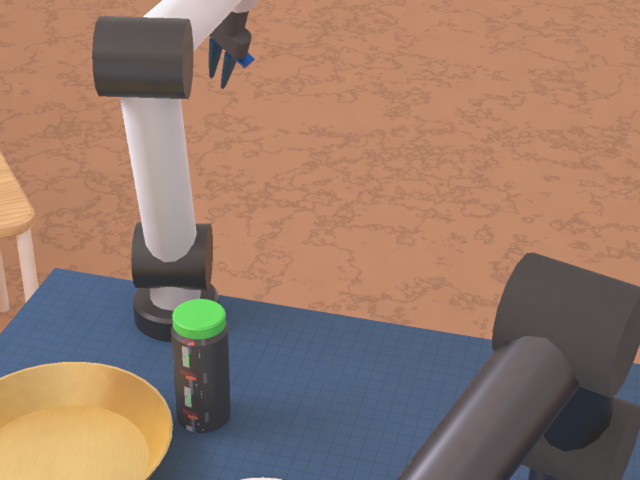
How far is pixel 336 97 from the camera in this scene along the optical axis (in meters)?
3.688

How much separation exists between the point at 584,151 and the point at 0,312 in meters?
1.768

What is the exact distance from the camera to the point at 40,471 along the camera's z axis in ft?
3.908

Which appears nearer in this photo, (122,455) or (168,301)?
(122,455)

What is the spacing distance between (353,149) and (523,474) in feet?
7.346

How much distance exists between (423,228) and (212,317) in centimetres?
186.1

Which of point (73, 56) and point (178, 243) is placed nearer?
point (178, 243)

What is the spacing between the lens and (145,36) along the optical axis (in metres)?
1.101

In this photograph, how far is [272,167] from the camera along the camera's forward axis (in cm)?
327.7

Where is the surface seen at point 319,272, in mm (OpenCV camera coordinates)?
(-1, 81, 2819)

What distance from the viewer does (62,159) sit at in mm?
3293

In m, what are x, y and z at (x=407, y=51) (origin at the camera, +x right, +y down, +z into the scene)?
(0.311, -0.670, 4.025)

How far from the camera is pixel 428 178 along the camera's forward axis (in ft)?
10.627

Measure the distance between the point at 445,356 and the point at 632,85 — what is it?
8.795 ft

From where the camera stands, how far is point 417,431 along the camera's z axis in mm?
1261

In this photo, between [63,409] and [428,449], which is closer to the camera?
[428,449]

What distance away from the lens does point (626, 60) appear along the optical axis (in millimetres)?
3994
